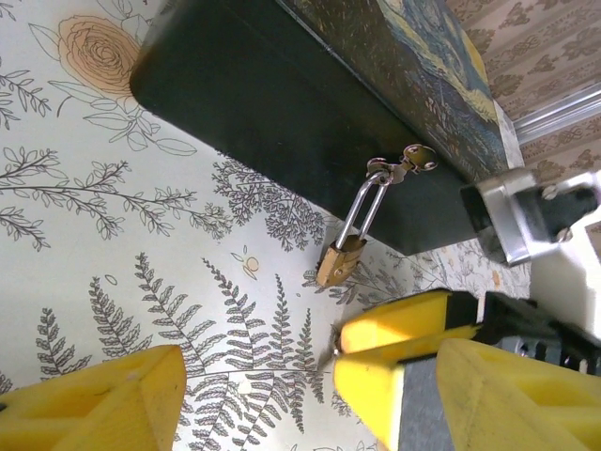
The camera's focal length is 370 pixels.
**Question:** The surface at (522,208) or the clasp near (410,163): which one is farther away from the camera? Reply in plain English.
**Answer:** The clasp near (410,163), by depth.

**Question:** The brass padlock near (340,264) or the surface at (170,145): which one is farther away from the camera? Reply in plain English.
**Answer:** The brass padlock near (340,264), by depth.

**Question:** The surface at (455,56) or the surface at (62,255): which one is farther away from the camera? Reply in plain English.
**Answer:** The surface at (455,56), by depth.

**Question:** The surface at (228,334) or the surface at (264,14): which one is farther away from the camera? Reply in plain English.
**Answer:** The surface at (228,334), by depth.

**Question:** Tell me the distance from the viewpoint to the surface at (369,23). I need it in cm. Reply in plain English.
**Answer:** Around 16.5 cm.

